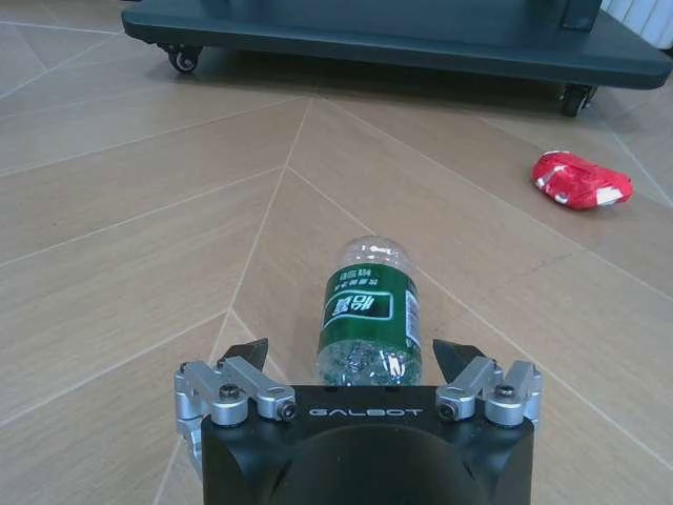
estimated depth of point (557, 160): 409 millimetres
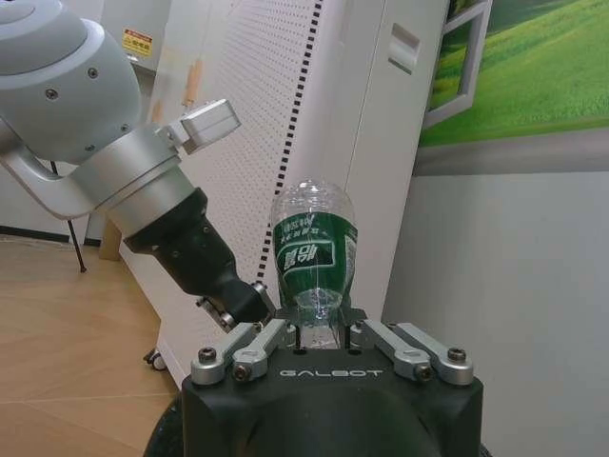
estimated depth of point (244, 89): 820 millimetres
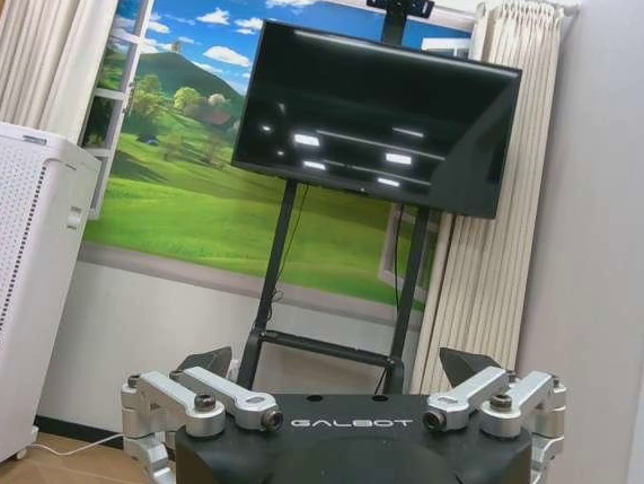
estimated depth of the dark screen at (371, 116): 1612 millimetres
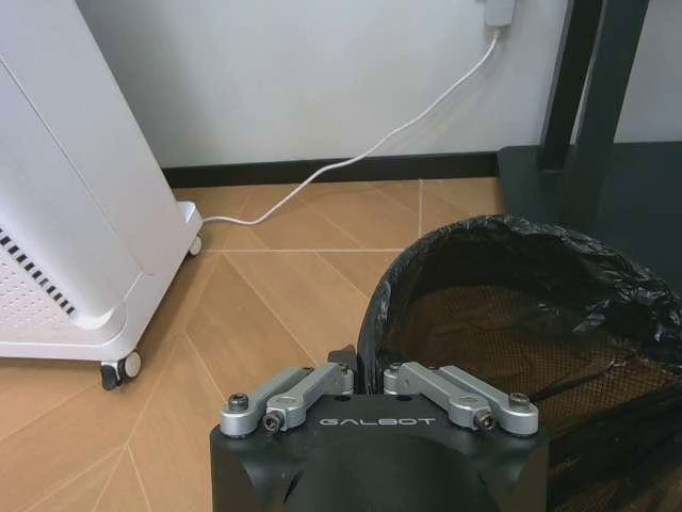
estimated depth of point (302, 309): 732 millimetres
